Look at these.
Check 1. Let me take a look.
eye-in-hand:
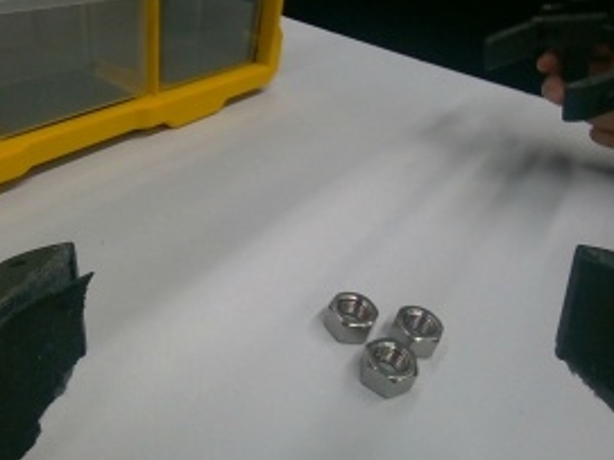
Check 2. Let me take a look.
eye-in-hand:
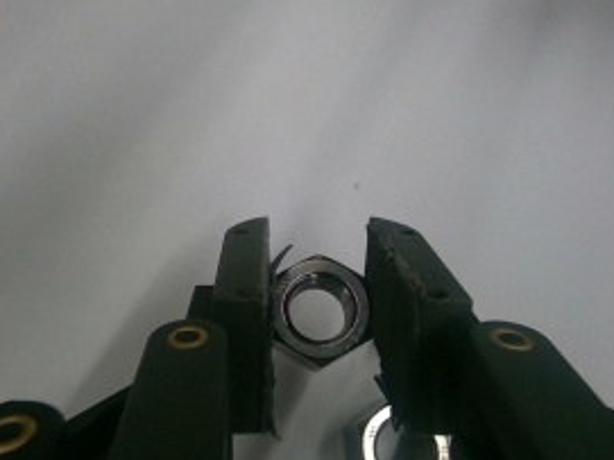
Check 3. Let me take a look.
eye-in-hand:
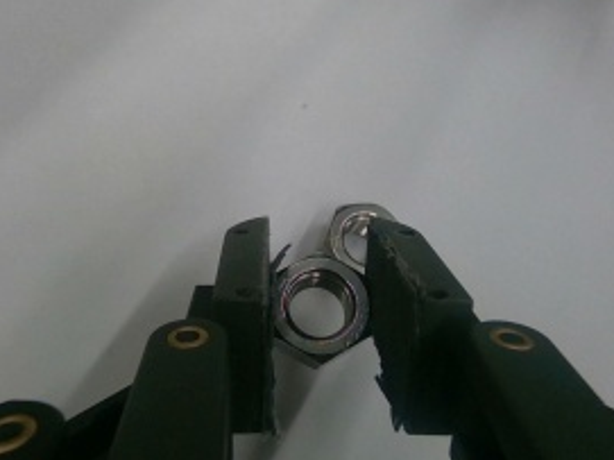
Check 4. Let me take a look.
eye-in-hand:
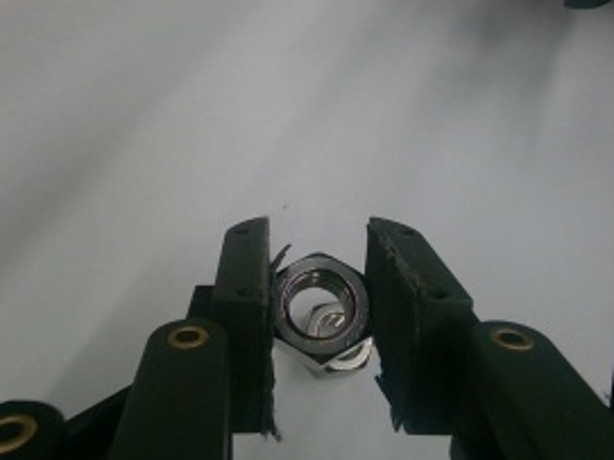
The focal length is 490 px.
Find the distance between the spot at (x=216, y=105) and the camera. Estimated at 19.2 cm.
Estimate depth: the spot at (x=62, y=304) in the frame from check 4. About 14.4 cm.
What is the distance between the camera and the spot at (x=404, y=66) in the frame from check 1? I'd estimate 56.4 cm.
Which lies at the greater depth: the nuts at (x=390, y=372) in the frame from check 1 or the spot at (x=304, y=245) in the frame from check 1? The more distant is the spot at (x=304, y=245) in the frame from check 1.
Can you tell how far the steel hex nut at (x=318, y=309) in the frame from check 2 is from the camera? Somewhere near 11.1 cm.
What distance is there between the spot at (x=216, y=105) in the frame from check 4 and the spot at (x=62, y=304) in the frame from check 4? My estimate is 9.5 cm.
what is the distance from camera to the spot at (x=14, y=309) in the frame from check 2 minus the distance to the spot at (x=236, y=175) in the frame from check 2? Looks like -3.0 cm.
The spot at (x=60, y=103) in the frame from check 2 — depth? Looks like 14.0 cm.
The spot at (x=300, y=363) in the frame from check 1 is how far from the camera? Maybe 20.9 cm.
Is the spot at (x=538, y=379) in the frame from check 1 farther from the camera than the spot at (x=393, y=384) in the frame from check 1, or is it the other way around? The spot at (x=538, y=379) in the frame from check 1 is more distant.
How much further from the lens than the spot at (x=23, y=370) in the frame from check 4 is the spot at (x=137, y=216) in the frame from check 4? The gap is 3.0 cm.
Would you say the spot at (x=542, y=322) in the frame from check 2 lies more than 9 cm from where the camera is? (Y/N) Y.
